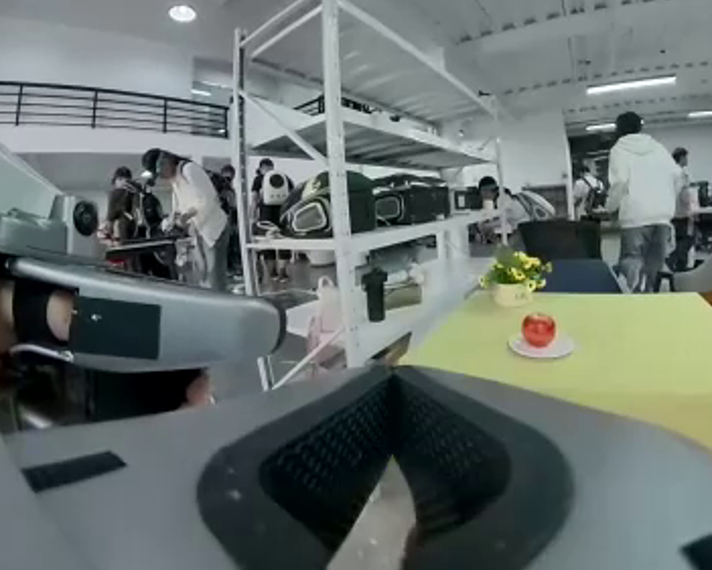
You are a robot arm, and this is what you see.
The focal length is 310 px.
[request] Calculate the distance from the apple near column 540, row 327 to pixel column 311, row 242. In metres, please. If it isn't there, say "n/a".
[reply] 0.75 meters
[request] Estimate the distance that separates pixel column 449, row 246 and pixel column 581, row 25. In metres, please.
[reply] 2.62 meters
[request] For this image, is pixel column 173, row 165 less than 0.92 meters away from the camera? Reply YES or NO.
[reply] NO
